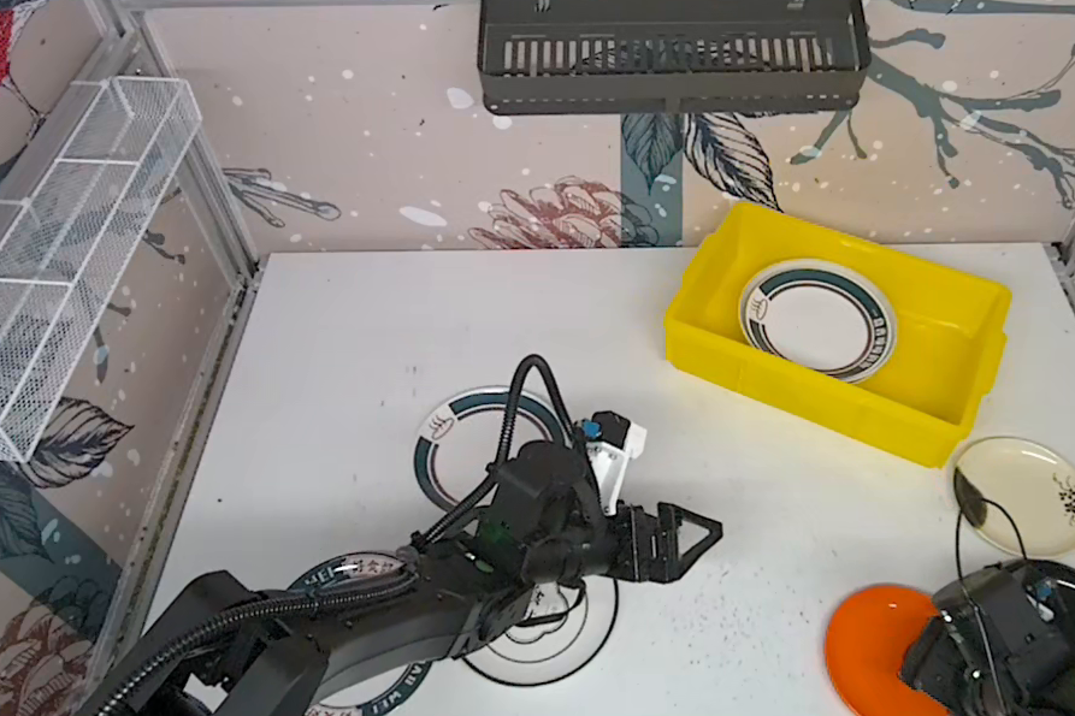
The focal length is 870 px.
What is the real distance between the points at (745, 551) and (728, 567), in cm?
2.7
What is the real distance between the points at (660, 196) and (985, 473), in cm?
55.6
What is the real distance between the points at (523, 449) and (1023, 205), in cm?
88.3
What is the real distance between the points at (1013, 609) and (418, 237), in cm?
91.6
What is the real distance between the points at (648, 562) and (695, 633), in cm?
18.2
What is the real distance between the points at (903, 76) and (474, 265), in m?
0.635
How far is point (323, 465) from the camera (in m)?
0.997
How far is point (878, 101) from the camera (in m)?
1.101
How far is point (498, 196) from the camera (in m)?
1.234
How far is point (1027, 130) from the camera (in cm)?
115.2
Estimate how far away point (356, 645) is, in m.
0.529
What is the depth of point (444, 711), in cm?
85.4
